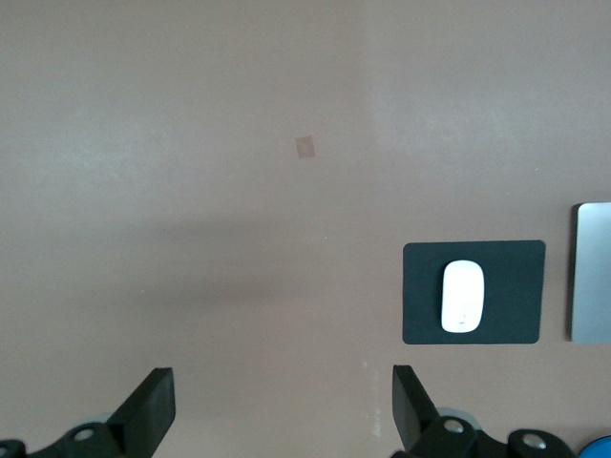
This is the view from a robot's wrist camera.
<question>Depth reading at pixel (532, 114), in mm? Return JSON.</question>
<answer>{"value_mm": 507}</answer>
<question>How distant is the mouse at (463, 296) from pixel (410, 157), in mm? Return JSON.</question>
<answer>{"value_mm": 219}</answer>
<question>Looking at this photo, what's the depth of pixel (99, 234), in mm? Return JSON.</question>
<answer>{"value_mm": 580}</answer>
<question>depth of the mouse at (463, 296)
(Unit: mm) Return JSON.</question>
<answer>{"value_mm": 548}</answer>
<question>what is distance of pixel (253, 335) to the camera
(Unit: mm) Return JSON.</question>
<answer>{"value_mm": 595}</answer>
